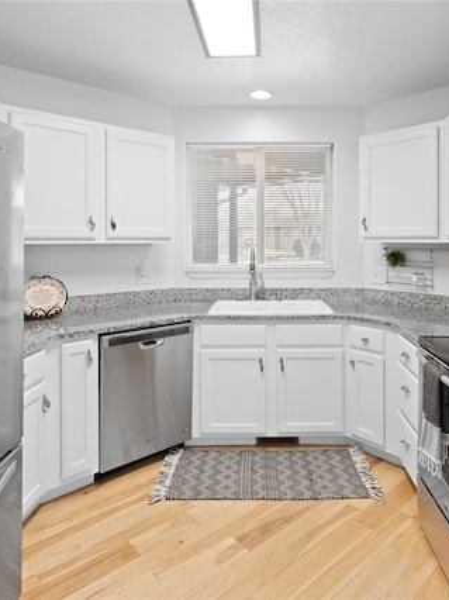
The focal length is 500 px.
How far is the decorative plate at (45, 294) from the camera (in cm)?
295.3
